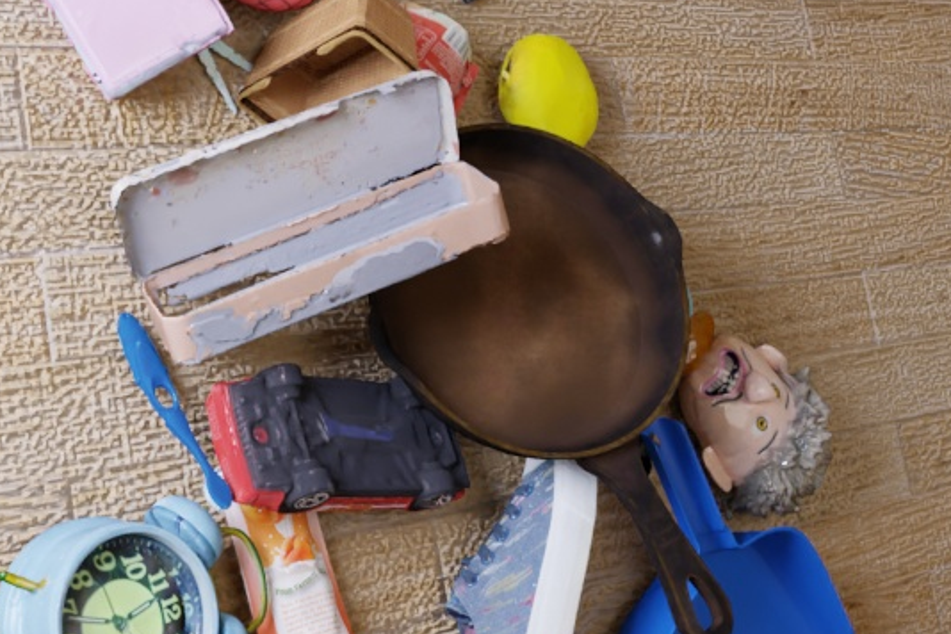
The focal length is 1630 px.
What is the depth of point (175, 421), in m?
0.93
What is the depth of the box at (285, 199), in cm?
95.6
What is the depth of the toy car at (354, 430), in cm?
98.8
